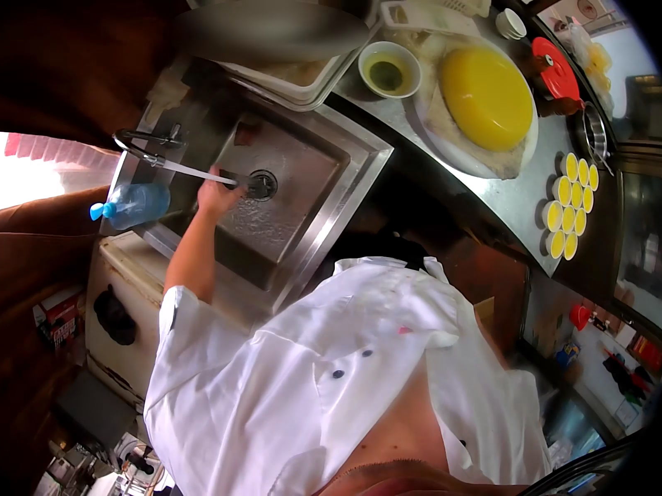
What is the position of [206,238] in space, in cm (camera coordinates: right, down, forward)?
(-26.0, -1.8, 48.6)

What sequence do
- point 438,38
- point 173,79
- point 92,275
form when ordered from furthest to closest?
point 92,275, point 438,38, point 173,79

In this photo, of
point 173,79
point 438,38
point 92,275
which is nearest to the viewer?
point 173,79

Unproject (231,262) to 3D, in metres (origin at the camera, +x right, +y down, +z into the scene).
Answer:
(-0.390, 0.059, 0.944)

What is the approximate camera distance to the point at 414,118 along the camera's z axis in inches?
23.84

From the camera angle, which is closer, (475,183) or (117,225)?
(117,225)

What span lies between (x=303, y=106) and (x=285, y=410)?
21.36 inches

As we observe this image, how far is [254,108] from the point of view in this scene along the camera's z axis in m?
0.78

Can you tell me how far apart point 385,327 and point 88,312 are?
909 mm

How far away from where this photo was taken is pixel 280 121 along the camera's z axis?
80.3 centimetres

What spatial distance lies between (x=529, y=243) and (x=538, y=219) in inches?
3.88

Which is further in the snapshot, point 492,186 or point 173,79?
point 492,186

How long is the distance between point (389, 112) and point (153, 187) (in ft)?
2.19

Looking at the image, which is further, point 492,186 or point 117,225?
point 492,186

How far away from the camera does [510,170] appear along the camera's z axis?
0.59 meters

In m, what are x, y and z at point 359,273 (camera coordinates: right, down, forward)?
(0.050, 0.046, 0.447)

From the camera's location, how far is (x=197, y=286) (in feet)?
1.35

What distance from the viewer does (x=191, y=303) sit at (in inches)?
13.47

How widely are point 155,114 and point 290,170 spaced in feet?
1.68

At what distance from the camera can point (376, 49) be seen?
1.493 ft

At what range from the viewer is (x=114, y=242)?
0.57m

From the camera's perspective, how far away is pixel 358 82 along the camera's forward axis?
56.2cm

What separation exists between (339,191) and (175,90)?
504 millimetres
